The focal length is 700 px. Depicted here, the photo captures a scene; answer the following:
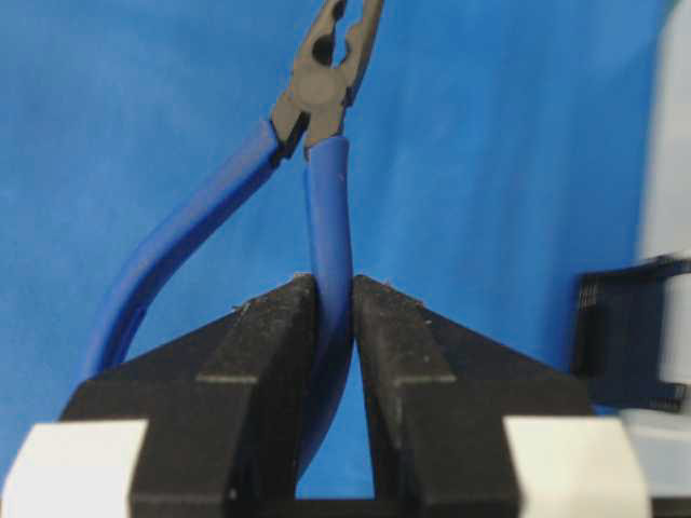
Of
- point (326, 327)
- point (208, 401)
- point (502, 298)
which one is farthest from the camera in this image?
point (502, 298)

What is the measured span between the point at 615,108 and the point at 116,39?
211mm

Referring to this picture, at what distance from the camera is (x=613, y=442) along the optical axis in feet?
0.254

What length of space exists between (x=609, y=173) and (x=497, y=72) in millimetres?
61

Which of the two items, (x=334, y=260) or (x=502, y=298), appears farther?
(x=502, y=298)

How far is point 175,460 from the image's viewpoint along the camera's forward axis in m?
0.073

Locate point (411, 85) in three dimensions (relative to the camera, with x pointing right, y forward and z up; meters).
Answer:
(0.029, 0.291, 0.076)

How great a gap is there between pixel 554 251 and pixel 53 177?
20.5cm

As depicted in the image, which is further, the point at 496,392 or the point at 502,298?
the point at 502,298

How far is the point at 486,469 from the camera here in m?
0.078

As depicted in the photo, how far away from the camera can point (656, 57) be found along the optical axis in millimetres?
285

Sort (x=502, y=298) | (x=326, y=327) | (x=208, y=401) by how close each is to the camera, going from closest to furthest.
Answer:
1. (x=208, y=401)
2. (x=326, y=327)
3. (x=502, y=298)

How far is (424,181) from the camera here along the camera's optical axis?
282 mm

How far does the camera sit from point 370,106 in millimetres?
290

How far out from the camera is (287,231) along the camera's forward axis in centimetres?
28.1

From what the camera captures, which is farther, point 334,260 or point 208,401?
point 334,260

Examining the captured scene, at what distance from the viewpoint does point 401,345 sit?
105 millimetres

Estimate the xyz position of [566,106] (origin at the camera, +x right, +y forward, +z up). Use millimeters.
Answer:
(91, 285, 66)

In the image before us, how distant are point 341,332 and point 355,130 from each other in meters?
0.168

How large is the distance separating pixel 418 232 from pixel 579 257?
0.063 meters

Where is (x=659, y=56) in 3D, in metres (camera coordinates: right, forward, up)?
(0.129, 0.284, 0.086)

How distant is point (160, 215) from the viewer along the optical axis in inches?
11.21

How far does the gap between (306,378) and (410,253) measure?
0.147 m
